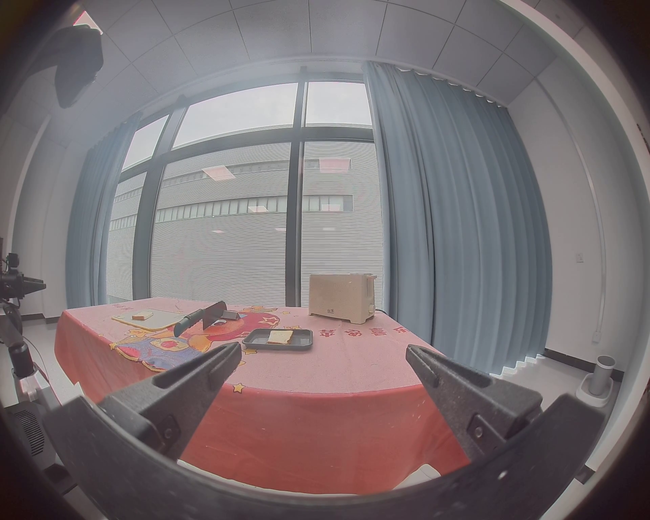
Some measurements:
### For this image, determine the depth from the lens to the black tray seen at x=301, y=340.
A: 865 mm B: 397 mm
B

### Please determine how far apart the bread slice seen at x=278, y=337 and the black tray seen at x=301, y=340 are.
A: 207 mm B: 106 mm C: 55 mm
C

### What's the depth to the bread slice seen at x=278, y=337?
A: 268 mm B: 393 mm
B

